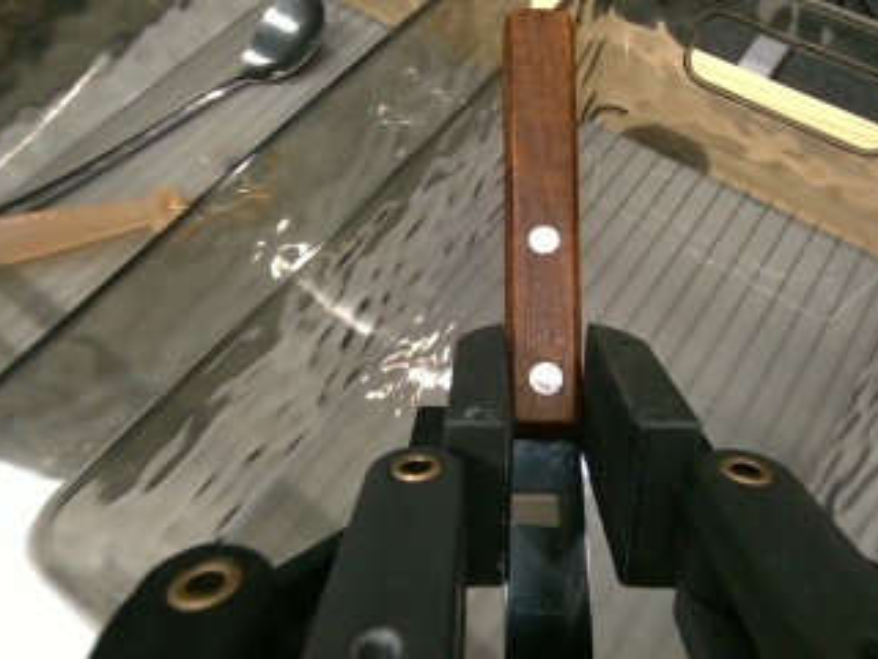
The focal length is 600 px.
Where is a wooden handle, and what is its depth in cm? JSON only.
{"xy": [544, 317], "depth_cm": 9.1}
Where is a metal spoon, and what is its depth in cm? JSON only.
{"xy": [286, 39], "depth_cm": 27.9}
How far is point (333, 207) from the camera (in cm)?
21.4
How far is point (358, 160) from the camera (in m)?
0.212
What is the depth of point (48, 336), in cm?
14.6
